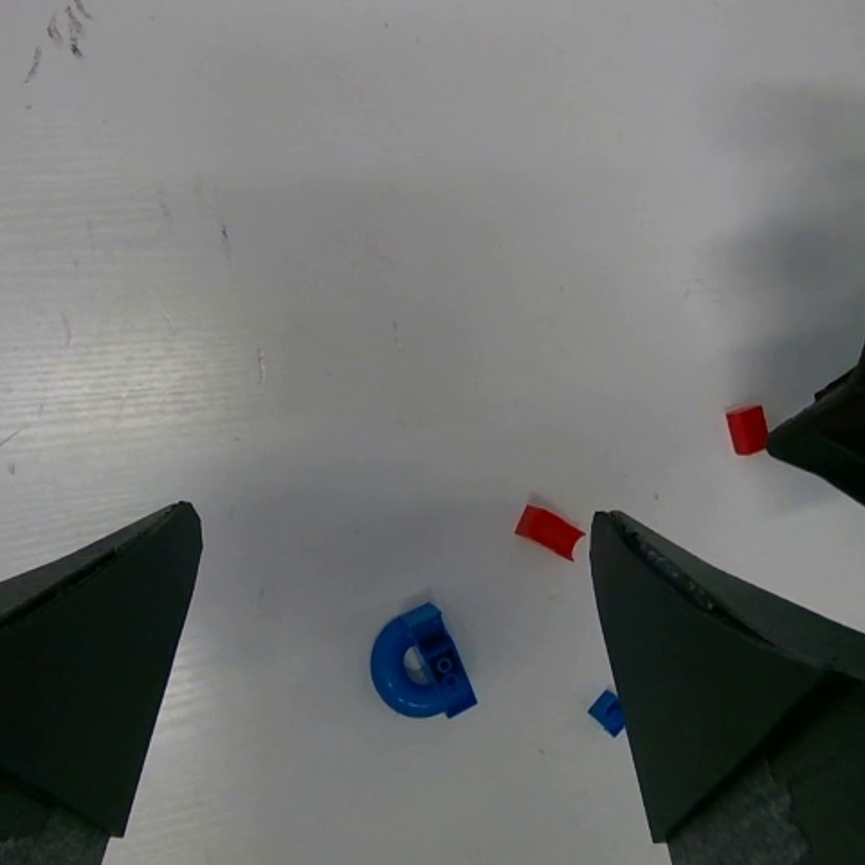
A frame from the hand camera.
Query: If you cropped rows off the top of the photo one at a time, which of the blue arch brick near (x=424, y=664) or the curved red brick near (x=550, y=528) would disappear first?
Result: the curved red brick
Query: Suppose a check flags an error unless the curved red brick near (x=550, y=528) sits right of the gripper from the camera's view. Would the check pass?
Result: yes
